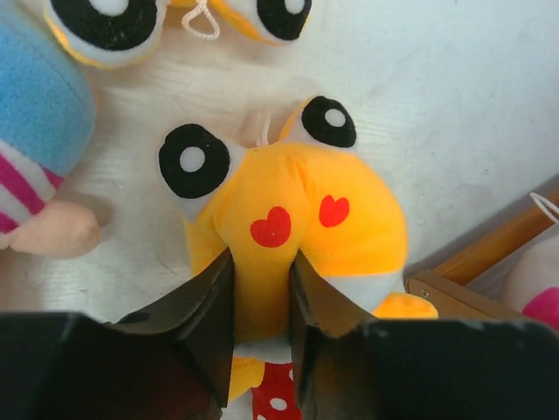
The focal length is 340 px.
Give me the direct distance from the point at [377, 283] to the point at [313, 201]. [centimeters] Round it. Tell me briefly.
Just about 5 cm.
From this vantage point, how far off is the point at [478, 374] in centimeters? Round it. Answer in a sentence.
The point at [478, 374] sits about 3 cm away.
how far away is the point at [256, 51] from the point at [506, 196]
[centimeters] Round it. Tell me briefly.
Roughly 22 cm in a straight line.
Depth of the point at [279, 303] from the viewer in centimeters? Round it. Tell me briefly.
About 13 cm from the camera.
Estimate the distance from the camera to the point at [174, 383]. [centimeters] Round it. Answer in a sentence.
The point at [174, 383] sits about 6 cm away.
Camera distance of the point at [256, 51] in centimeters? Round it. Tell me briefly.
18 cm.
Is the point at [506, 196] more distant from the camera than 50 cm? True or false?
false
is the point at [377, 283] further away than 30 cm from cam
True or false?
false
